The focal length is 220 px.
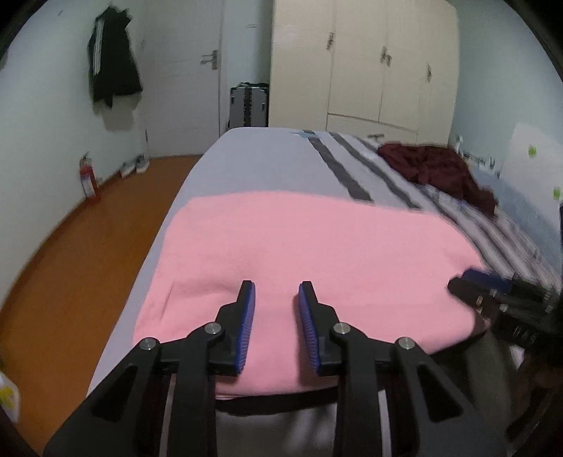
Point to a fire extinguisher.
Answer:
(88, 178)

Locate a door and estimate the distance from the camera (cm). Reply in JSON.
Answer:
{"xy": [187, 70], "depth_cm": 140.3}

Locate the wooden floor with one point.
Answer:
(70, 264)

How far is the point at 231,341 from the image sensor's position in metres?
0.072

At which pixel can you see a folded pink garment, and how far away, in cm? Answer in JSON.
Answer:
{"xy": [299, 253], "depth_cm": 16.0}

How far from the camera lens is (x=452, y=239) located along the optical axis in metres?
0.185

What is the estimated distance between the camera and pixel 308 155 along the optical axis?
515mm

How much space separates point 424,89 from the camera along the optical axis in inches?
43.04

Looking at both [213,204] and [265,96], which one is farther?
[265,96]

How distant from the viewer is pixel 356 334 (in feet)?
0.235

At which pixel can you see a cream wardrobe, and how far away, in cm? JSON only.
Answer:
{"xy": [369, 63], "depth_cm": 102.9}

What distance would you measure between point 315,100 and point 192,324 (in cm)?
144.7

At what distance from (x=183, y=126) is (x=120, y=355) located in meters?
2.063

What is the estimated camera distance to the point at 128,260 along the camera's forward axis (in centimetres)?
83.5

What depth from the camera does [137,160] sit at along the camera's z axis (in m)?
1.668

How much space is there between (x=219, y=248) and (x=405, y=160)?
617 mm

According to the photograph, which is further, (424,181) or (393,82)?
(393,82)

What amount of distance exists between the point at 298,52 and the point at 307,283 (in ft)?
4.739

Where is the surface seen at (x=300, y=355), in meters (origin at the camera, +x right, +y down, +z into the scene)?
(0.012, 0.062, 0.095)

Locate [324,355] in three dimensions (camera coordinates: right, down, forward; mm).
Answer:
(17, 44, 66)

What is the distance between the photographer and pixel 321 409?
107 mm

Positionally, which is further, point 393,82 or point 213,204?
point 393,82
